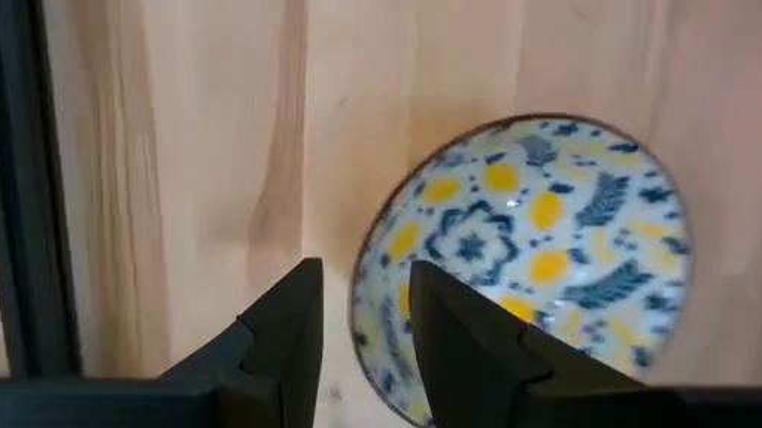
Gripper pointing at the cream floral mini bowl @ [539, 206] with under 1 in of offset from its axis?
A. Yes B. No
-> B
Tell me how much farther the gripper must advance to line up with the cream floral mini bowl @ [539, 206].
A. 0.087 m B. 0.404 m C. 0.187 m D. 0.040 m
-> A
